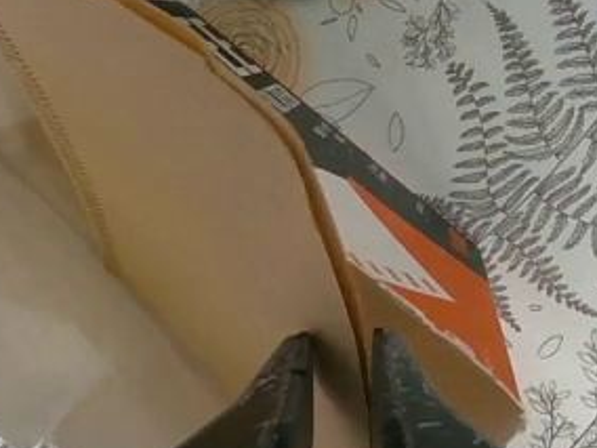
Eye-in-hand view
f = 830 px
(1) Check whether the distance from the camera to point column 270, row 400 is below 55 millimetres. Write 1 for yes and 0 for no.
Solution: 0
(2) Identify the one closer to the camera: point column 419, row 228 or point column 497, row 249.
Solution: point column 419, row 228
(3) Depth to point column 564, row 85, please. A rough figure will do. Write numbers in words.
Solution: two hundred sixty-seven millimetres
(4) What's the depth of point column 221, row 421 in this frame? A rough figure will do. Write numbers in words.
Solution: one hundred three millimetres
(5) Let me know the depth of point column 333, row 91. A rough figure will do. Write numbers in words.
Solution: two hundred seventy-seven millimetres
(6) Please report the distance between the lens and point column 438, row 230. A rough figure will do. Write numbers in words.
Solution: two hundred fifty-one millimetres
(7) Find the distance between point column 564, row 85 and point column 419, row 228. A rough figure will do. Write numbers in words.
Solution: seventy-eight millimetres
